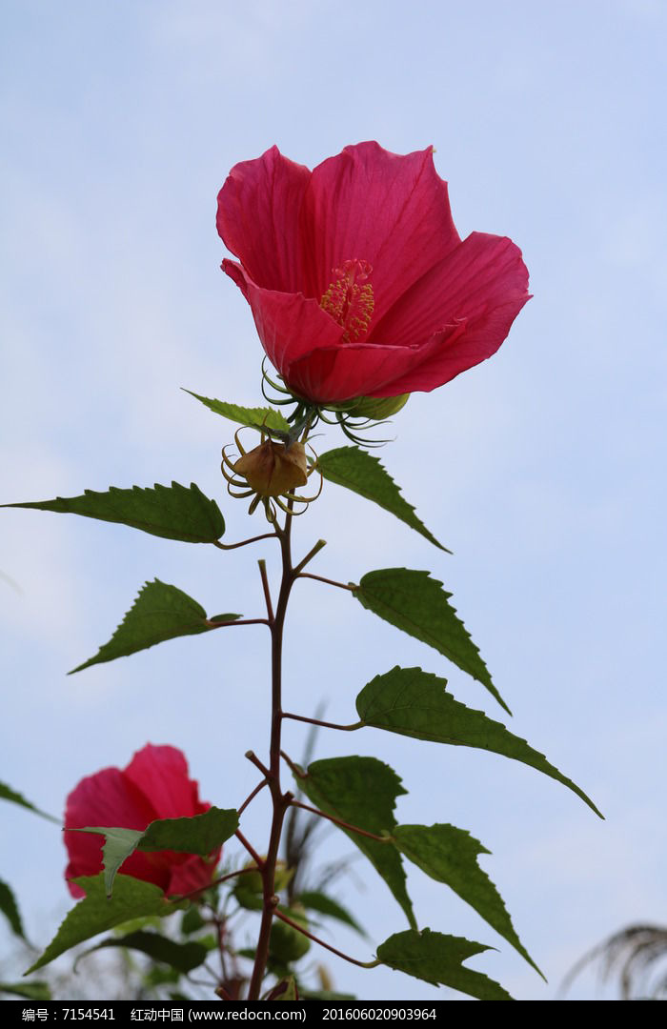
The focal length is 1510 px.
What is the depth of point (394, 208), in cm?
68.8
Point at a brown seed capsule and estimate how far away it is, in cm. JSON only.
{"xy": [273, 468], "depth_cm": 64.9}
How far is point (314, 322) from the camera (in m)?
0.633
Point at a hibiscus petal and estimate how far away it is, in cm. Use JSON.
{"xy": [375, 218], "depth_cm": 68.8}
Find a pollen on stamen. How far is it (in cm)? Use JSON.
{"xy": [350, 298], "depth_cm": 68.2}
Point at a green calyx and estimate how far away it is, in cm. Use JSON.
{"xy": [372, 407], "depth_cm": 68.9}
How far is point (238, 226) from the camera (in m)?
0.682
